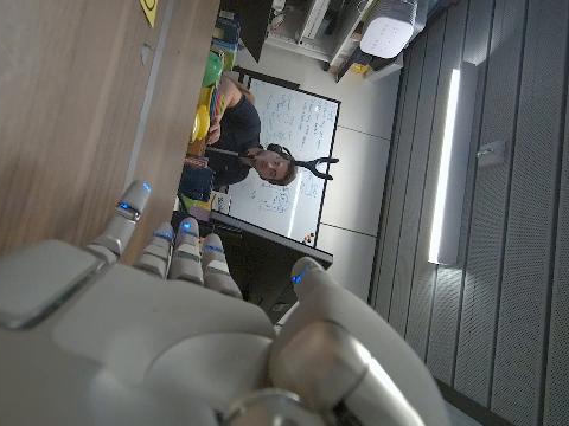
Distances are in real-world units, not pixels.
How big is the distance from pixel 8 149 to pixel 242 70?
205.7 cm

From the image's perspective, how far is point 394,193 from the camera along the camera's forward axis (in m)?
2.334

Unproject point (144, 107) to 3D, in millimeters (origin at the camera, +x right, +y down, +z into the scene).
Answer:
(-142, -99, 248)

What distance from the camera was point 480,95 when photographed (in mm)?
1823

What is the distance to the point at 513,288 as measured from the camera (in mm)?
1454

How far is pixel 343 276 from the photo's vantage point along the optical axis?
229.5 cm

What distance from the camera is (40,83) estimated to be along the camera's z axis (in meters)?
0.112

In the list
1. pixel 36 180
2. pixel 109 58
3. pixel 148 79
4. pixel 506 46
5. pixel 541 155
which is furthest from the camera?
pixel 506 46

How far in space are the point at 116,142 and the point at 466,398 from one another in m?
1.949

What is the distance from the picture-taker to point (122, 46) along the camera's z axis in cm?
18.4

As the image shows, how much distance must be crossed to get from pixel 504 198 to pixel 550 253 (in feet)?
1.065

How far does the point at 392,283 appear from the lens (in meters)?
2.153

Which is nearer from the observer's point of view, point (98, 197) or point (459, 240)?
point (98, 197)

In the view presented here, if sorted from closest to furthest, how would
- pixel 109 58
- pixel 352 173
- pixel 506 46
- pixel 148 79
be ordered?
pixel 109 58 < pixel 148 79 < pixel 506 46 < pixel 352 173

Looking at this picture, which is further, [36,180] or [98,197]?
[98,197]

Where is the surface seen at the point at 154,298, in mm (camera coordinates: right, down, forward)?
(-31, 19, 59)

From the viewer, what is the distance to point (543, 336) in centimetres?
131.9

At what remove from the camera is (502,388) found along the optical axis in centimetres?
140.9

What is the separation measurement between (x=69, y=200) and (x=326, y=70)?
98.00 inches

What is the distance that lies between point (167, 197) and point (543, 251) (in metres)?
1.652

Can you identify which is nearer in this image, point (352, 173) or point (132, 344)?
point (132, 344)

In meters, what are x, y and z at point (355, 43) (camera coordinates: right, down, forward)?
(0.511, -1.188, 2.130)

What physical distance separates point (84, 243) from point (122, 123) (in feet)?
0.321
